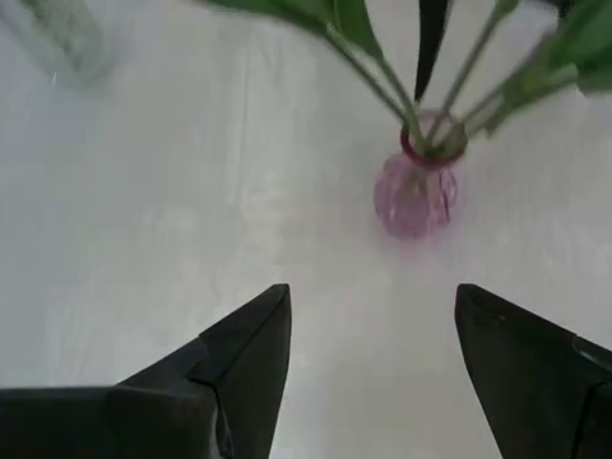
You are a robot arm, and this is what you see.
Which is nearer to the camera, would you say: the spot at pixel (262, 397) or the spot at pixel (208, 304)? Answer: spot at pixel (262, 397)
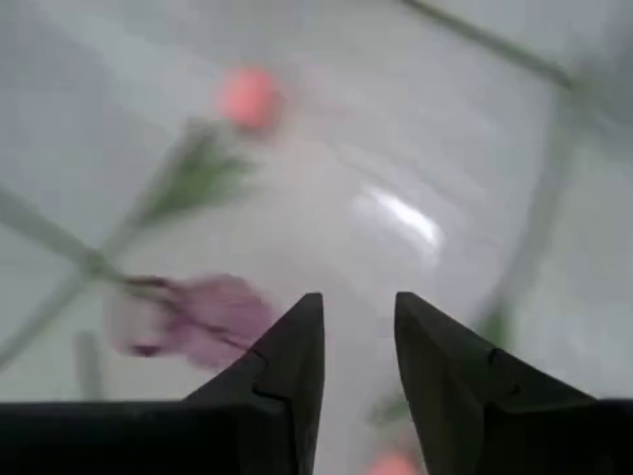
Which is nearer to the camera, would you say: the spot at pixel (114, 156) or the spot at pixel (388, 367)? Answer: spot at pixel (388, 367)
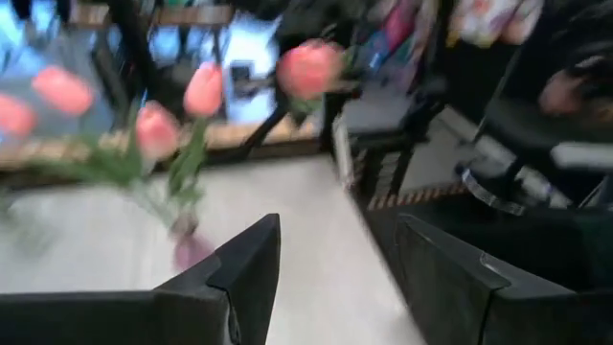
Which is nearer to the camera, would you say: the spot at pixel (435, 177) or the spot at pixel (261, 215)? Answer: spot at pixel (261, 215)
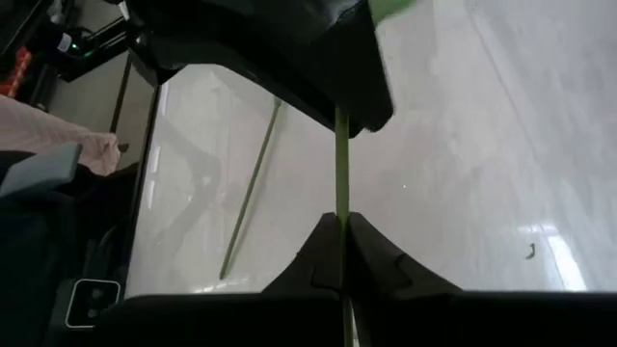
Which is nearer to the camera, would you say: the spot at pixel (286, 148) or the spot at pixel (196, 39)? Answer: spot at pixel (196, 39)
